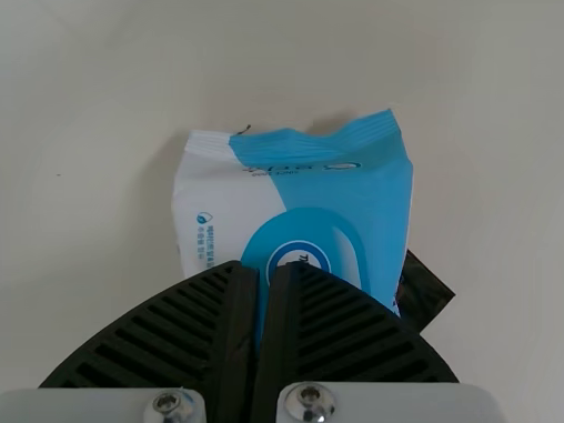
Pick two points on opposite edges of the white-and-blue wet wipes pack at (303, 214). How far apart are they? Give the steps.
Physical size ≈ 7.4 cm
Opposite edges: (174, 221), (409, 209)
Size in pixels = sqrt((409 - 174)^2 + (221 - 209)^2) = 235 px
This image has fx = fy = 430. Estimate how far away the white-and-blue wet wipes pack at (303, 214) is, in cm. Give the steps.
Depth = focal length * physical size / size in pixels = 430 * 7.4 / 235 = 13.5 cm
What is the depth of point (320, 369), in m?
0.084
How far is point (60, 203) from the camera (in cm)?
18.1
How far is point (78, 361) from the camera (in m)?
0.083
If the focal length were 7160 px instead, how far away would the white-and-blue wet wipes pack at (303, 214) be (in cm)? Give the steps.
Depth = focal length * physical size / size in pixels = 7160 * 7.4 / 235 = 225.5 cm
